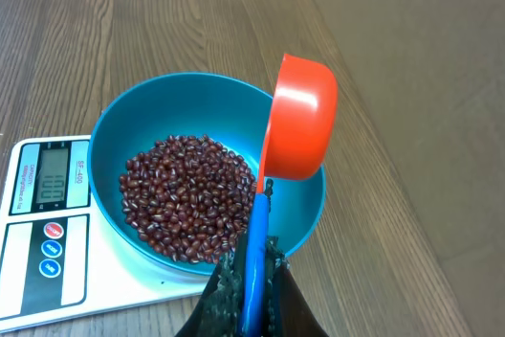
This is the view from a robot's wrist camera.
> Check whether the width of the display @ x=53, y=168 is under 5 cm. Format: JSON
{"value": true}
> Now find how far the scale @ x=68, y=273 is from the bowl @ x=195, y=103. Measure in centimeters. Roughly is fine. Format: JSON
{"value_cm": 16}
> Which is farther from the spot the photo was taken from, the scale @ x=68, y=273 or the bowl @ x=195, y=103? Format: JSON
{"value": "bowl"}
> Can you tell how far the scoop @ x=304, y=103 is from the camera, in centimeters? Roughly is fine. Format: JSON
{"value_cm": 12}
